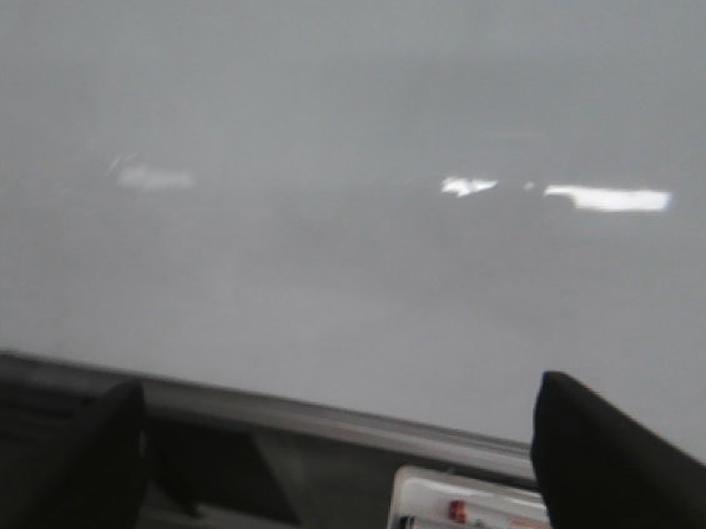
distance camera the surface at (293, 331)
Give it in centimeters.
about 33.9 centimeters
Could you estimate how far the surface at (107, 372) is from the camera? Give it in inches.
about 14.7 inches
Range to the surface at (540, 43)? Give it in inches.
about 10.9 inches
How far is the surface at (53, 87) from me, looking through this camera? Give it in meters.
about 0.341 meters
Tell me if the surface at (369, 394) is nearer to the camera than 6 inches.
no
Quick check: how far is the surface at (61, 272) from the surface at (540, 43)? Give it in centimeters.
about 29.3 centimeters
